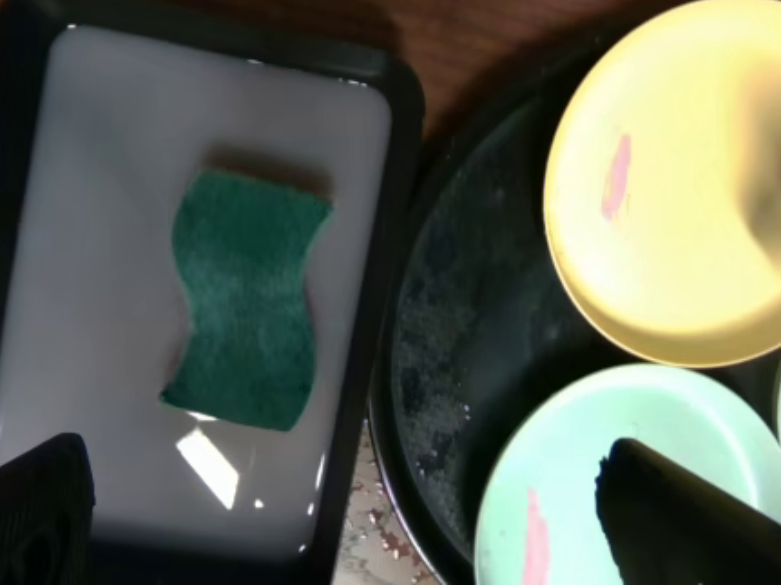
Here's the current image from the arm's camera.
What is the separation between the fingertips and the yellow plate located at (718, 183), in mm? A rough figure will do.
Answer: 307
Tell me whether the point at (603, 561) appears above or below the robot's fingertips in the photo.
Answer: below
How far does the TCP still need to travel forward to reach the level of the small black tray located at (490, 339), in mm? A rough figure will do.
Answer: 194
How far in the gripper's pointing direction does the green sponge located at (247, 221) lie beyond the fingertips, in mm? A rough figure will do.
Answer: 177
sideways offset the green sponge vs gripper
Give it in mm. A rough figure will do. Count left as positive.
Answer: +45
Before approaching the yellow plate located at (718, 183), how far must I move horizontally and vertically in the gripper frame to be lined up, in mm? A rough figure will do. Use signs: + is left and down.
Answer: [-200, +30]
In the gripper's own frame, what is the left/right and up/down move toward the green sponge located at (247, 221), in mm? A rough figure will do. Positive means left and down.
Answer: [+45, +30]
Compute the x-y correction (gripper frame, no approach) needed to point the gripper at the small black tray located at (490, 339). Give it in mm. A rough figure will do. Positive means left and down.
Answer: [-77, +105]
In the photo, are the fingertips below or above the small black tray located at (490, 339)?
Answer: below
